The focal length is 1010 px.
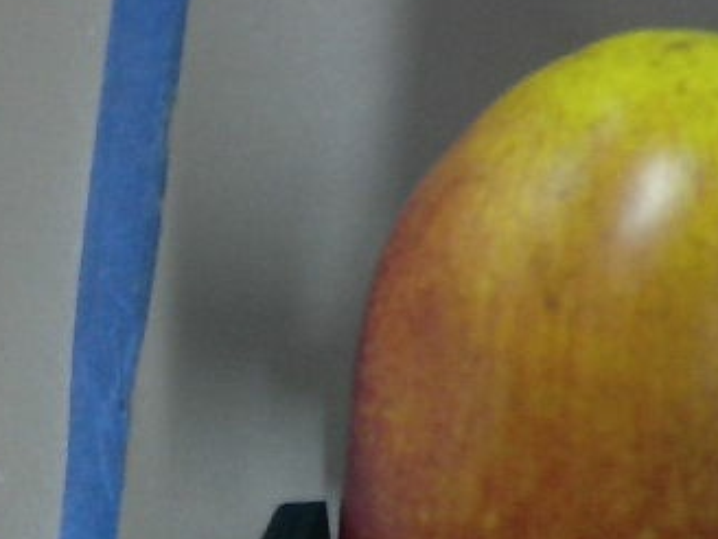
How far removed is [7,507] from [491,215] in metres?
0.107

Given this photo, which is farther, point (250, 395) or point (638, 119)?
point (250, 395)

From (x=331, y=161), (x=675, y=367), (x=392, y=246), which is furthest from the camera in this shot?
(x=331, y=161)

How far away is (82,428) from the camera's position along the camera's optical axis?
0.174 metres

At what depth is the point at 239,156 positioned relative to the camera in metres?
0.160

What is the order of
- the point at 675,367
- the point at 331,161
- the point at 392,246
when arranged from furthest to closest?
the point at 331,161 → the point at 392,246 → the point at 675,367

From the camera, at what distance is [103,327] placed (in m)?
0.170

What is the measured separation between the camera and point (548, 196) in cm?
11.1

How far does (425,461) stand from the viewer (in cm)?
11.9

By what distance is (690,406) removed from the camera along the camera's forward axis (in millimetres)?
108

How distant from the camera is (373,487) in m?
0.125

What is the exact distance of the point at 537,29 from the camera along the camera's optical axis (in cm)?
14.7

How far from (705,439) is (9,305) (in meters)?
0.113

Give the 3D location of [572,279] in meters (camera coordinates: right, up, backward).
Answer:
(0.023, -0.001, -0.109)

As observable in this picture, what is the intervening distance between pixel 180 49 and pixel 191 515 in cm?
7.5

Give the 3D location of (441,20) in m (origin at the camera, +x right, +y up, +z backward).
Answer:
(0.012, 0.037, -0.150)

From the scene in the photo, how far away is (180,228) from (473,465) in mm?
69

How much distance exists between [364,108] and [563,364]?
0.200 feet

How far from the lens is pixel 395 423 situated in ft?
0.400

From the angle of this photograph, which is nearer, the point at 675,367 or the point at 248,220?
the point at 675,367

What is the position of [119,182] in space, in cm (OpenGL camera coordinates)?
(-3.7, 1.4, -16.4)

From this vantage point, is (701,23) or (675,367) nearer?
(675,367)

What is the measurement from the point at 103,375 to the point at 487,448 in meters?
0.079
